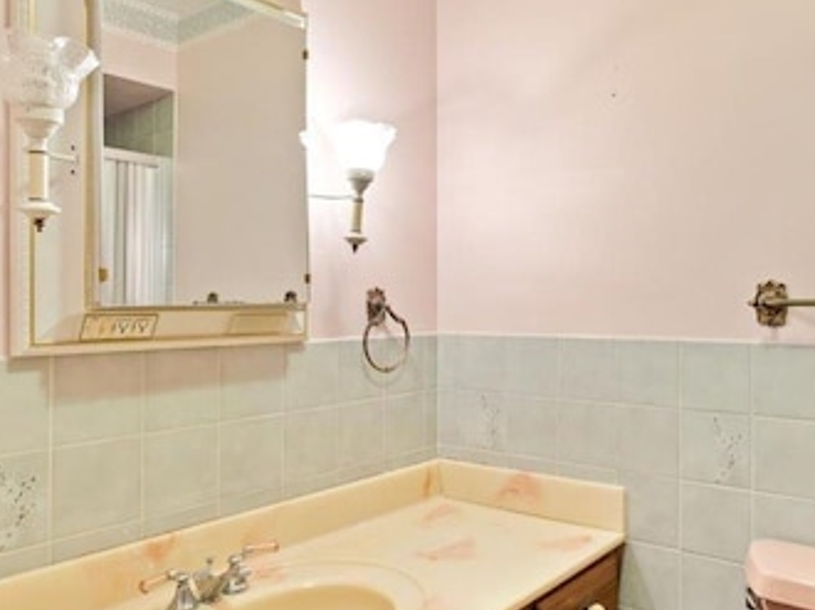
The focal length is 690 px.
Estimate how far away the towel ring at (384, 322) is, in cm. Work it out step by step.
Edges: (382, 288), (373, 371)
Physical span ≈ 20.3 cm
Span in pixels = √((382 - 373)² + (371 - 288)²) = 83 px
Depth = focal length × physical span / span in pixels = 690 × 20.3 / 83 = 168.8 cm
